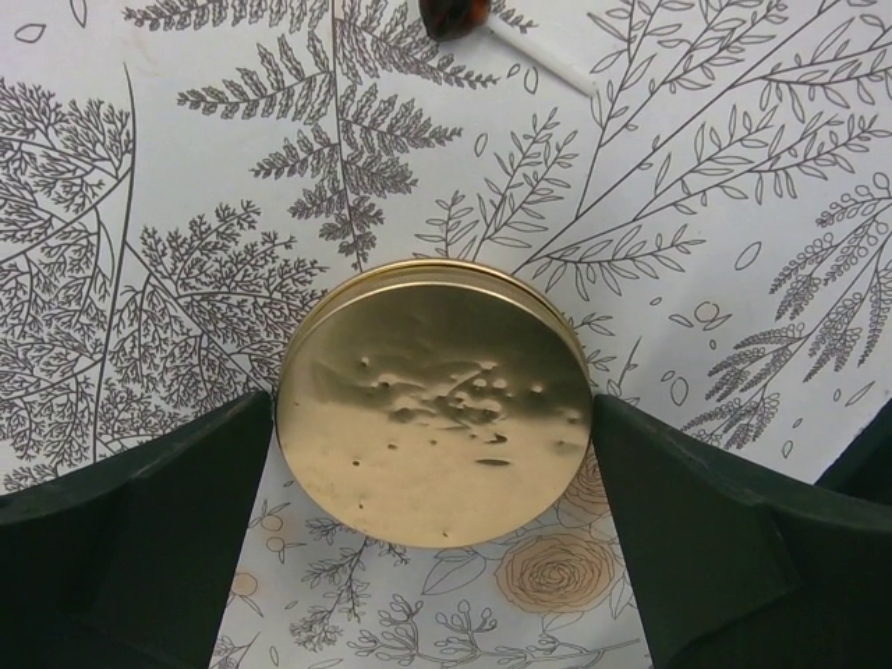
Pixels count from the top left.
**Question:** Tell me if the round gold lid is wider than 7 inches.
Options: Yes | No
**Answer:** No

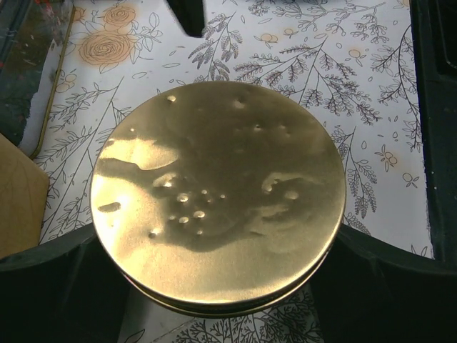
**Question:** Tell me if the gold lid is wider than 1 inch.
Options: No | Yes
**Answer:** Yes

